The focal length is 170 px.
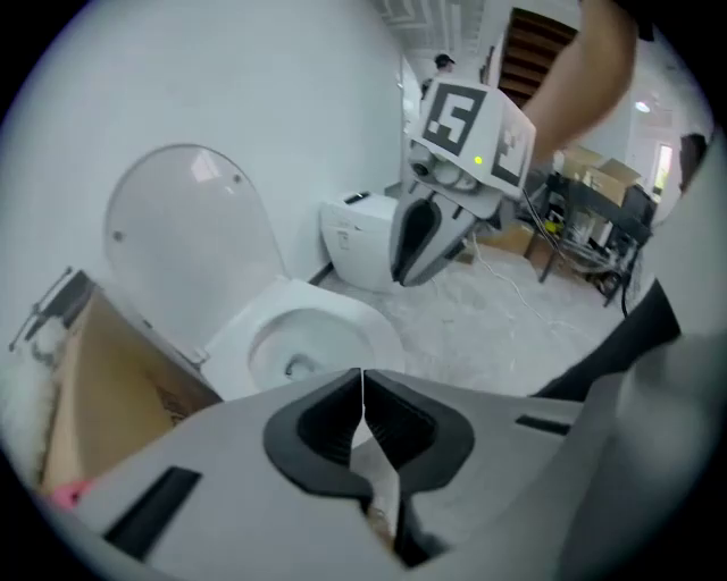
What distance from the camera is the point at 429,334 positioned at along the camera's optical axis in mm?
810

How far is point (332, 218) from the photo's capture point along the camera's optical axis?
852 mm

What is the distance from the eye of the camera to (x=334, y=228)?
87.3 cm

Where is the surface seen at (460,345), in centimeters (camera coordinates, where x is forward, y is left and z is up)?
(74.7, -48.1, -28.0)

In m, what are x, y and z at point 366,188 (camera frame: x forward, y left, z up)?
(1.331, -0.036, 0.844)

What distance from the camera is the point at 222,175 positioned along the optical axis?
0.272m

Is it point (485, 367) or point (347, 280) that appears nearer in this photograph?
point (485, 367)

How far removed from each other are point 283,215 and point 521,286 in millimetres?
1646

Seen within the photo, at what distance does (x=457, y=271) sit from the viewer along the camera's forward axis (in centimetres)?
117.7

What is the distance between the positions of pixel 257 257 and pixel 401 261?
0.403m

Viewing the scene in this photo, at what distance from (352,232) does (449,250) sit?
0.735 meters

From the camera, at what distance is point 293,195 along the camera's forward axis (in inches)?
29.07

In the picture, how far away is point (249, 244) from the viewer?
39.1 cm

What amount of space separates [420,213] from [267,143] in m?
0.754

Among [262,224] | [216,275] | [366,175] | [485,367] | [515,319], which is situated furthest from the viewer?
[366,175]

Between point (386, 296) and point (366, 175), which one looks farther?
point (366, 175)

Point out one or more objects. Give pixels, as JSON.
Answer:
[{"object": "seat", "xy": [353, 323]}]

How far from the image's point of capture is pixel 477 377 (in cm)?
62.3
